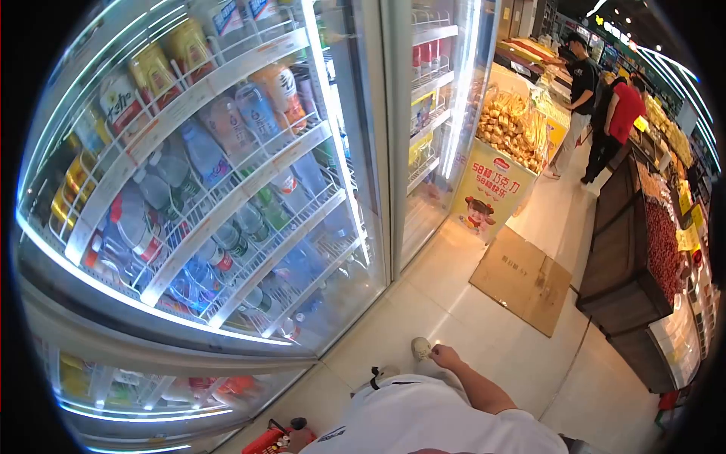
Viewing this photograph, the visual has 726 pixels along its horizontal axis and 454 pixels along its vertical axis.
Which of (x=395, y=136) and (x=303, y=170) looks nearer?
(x=395, y=136)

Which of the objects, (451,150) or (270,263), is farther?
(451,150)

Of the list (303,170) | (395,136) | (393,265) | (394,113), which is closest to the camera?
(394,113)

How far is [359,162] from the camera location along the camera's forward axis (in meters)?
0.549

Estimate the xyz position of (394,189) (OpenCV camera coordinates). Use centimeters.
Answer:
(6.5, -11.8, 64.5)

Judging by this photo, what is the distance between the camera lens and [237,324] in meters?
0.853

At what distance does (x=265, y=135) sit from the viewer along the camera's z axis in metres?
0.441

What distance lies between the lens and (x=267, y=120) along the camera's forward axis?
417 mm

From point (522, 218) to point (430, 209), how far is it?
113.3 cm

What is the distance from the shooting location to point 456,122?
1011mm

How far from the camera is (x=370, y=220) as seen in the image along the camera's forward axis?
794 mm

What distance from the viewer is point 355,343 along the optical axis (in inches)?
57.19

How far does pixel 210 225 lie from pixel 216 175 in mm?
111

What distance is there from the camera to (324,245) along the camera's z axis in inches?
43.27

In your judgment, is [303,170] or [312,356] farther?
[312,356]

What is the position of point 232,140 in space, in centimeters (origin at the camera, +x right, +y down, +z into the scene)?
(-30.1, -19.7, 40.9)

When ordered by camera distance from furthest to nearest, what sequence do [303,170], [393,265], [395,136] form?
[393,265] > [303,170] > [395,136]

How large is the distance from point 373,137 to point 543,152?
3.321 ft

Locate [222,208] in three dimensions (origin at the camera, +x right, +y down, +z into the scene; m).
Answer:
(-0.313, -0.048, 0.414)

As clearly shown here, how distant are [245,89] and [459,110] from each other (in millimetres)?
927

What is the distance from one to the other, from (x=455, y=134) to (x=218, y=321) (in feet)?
4.291

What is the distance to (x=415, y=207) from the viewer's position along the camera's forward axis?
1.461 meters

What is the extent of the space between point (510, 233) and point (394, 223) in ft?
4.116
